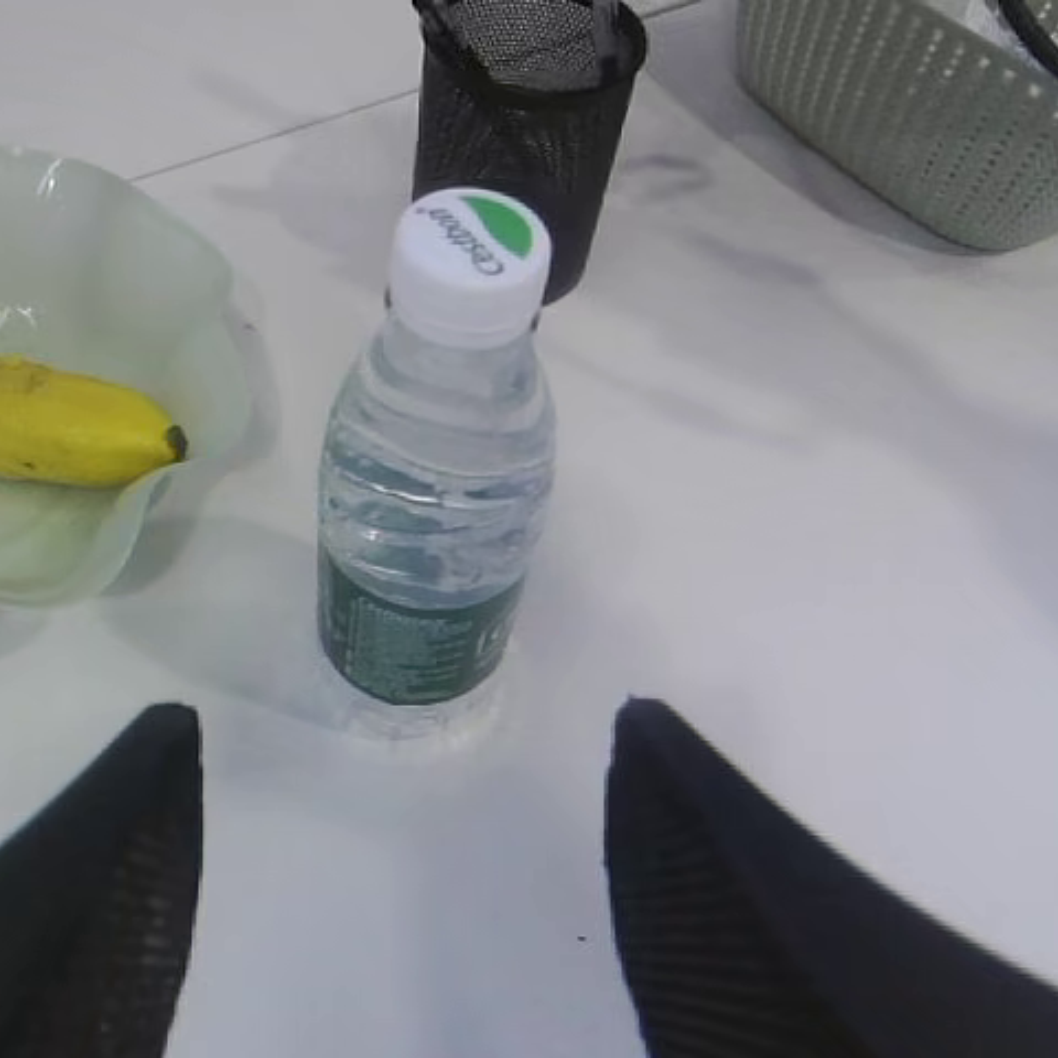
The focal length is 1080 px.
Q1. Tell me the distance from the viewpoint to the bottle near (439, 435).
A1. 23.7 centimetres

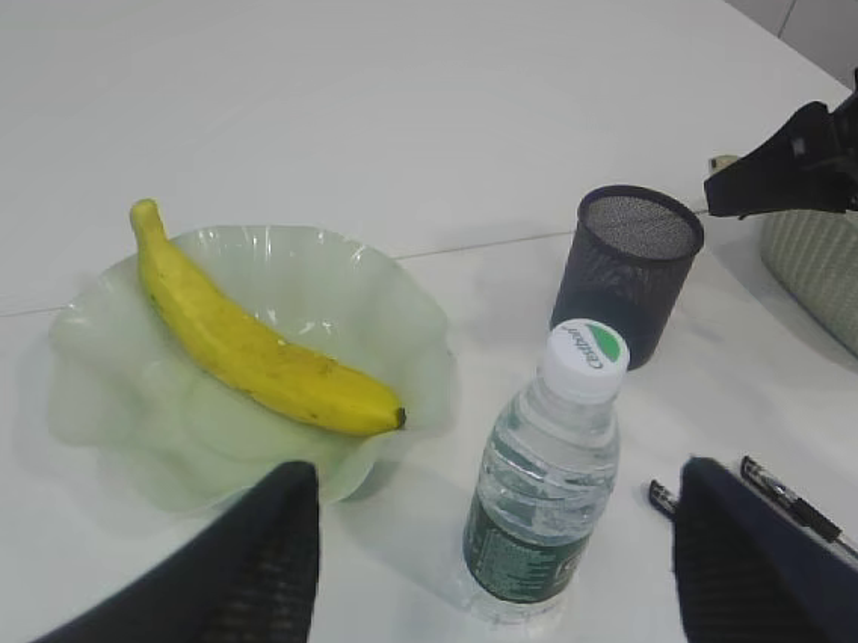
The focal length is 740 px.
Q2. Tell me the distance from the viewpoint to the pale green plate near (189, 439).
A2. 42.8 centimetres

